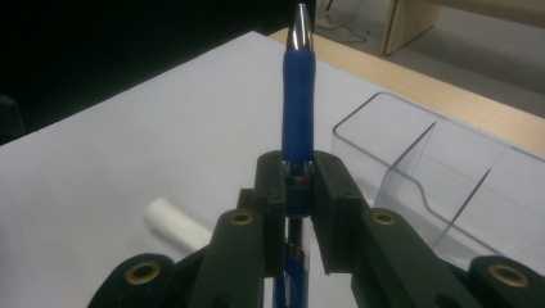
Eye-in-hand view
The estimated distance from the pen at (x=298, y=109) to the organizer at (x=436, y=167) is 17.1 cm.
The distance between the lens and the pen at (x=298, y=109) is 8.0 cm.
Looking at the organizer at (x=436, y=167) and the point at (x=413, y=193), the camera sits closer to the point at (x=413, y=193).
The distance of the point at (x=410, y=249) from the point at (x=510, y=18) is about 167.3 cm.
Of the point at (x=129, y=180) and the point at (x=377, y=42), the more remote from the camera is the point at (x=377, y=42).
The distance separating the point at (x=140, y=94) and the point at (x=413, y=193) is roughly 38.3 cm.
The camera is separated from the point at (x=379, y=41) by 178.0 cm.
